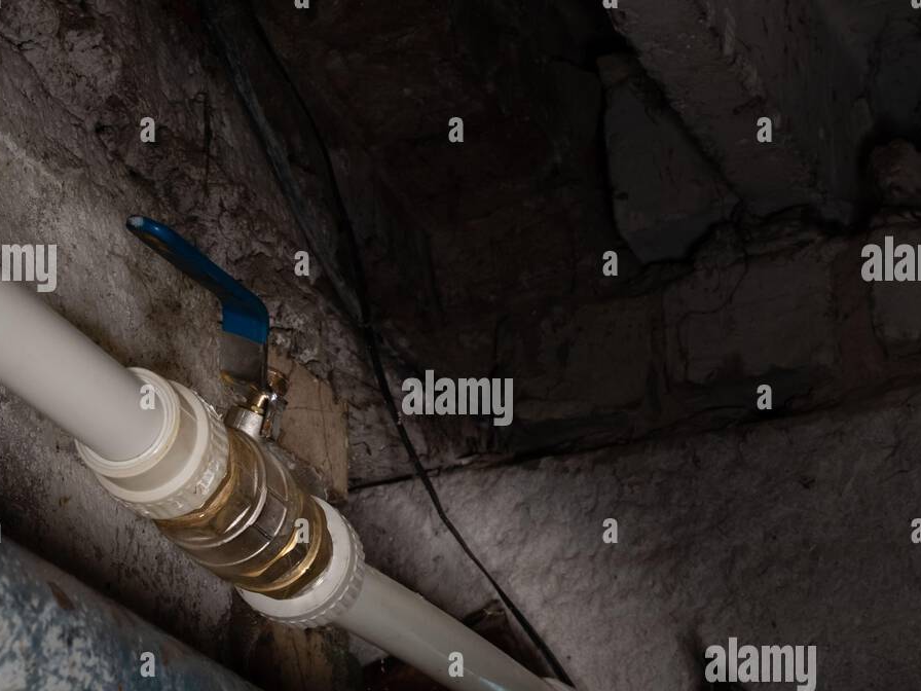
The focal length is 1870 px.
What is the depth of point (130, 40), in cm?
90.3
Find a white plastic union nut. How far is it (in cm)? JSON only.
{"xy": [169, 456], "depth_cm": 72.1}
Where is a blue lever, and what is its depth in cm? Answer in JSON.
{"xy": [209, 277], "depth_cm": 86.8}
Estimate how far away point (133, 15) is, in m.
0.909
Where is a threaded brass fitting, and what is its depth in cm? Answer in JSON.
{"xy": [256, 525], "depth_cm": 77.6}
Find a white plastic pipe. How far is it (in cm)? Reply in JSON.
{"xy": [451, 663], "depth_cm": 89.5}
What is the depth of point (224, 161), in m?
0.967
